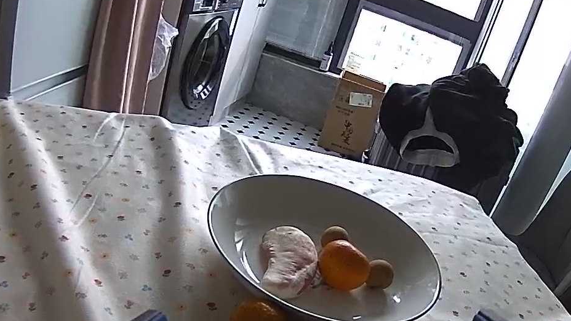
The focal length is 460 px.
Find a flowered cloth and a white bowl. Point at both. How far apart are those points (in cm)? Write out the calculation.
Flowered cloth: pixel (45, 223), depth ≈ 31.6 cm
White bowl: pixel (257, 203), depth ≈ 42.8 cm
Difference across the image ≈ 16.0 cm
Depth difference = 42.8 - 31.6 = 11.2 cm
Distance = √(difference across the image² + depth difference²) = √(16.0² + 11.2²) = 19.5 cm
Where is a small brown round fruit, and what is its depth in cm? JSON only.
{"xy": [380, 270], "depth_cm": 39.1}
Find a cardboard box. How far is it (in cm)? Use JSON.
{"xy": [349, 126], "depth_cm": 263.2}
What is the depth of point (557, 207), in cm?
128.9
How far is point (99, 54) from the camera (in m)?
1.124
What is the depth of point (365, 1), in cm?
272.7
